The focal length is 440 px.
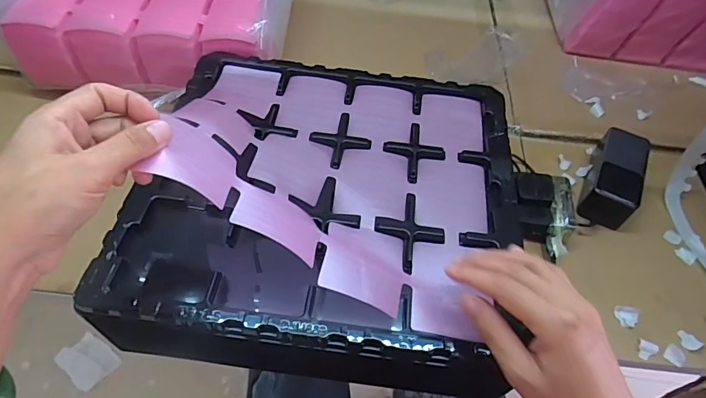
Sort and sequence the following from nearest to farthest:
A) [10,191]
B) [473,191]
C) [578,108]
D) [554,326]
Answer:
[10,191]
[554,326]
[473,191]
[578,108]

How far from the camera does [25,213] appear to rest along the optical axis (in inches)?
9.14

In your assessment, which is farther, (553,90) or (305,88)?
(553,90)

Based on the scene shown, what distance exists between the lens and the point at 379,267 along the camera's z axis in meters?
0.377

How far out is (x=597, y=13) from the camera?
67.8 centimetres

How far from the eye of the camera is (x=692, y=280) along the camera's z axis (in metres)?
0.511

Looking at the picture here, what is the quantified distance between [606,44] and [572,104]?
0.156m

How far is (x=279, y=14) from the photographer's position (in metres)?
0.593

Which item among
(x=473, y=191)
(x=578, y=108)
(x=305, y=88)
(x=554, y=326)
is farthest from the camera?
(x=578, y=108)

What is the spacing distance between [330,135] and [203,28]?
0.231 metres

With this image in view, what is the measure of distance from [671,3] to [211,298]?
0.770m

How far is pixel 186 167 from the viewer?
309mm

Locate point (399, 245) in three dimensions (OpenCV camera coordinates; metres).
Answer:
(0.043, 0.043, 0.410)

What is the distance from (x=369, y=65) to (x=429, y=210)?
351 mm

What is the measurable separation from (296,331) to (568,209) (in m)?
0.353

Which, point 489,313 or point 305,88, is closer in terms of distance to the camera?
point 489,313

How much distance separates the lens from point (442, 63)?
2.272 feet

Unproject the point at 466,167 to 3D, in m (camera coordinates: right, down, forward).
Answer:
(0.122, -0.034, 0.474)

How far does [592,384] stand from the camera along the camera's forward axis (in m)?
0.275

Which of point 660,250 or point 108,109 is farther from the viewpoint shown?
point 660,250

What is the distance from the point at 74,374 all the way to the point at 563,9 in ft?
4.305

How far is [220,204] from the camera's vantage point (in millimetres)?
306

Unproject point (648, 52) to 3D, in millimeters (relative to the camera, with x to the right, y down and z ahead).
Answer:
(495, -245, 734)
